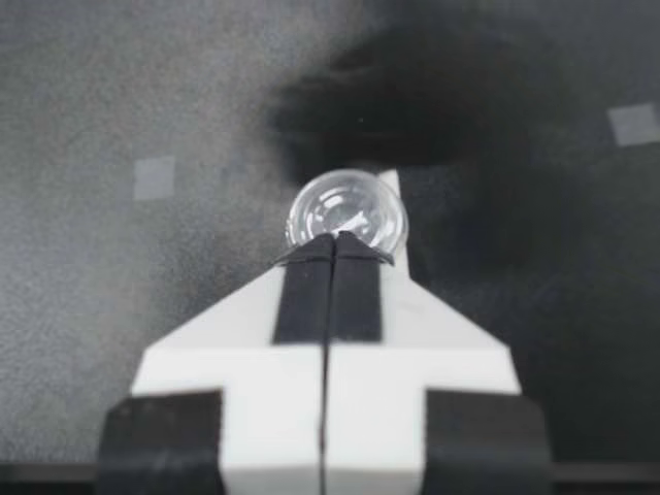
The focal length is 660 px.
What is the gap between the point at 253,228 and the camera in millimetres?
300

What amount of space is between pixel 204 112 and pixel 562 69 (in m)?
0.174

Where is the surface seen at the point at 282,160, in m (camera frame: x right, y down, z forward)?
(-0.021, -0.046, 0.311)

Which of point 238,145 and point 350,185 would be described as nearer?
point 350,185

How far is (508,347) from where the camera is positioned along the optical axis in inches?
10.42

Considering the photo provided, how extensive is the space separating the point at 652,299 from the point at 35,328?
10.39 inches

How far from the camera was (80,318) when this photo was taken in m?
0.294

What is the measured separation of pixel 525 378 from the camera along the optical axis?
0.259 meters

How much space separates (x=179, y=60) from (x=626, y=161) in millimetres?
223

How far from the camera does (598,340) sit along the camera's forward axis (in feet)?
0.855

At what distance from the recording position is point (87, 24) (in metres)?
0.361

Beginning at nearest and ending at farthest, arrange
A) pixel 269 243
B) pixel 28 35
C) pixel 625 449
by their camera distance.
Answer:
pixel 625 449 → pixel 269 243 → pixel 28 35

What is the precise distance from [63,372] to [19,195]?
0.316 ft

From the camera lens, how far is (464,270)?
0.915 feet

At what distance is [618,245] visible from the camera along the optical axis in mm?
274

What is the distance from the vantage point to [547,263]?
27.5cm

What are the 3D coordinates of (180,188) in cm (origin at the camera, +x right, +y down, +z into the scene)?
(-6.9, -3.3, 31.3)

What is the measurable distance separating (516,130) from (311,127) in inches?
3.75

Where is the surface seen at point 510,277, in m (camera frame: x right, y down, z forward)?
(0.077, 0.009, 0.275)

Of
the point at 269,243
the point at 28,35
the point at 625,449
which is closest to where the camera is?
the point at 625,449

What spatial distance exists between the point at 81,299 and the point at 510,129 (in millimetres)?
210

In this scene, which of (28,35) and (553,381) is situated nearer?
(553,381)
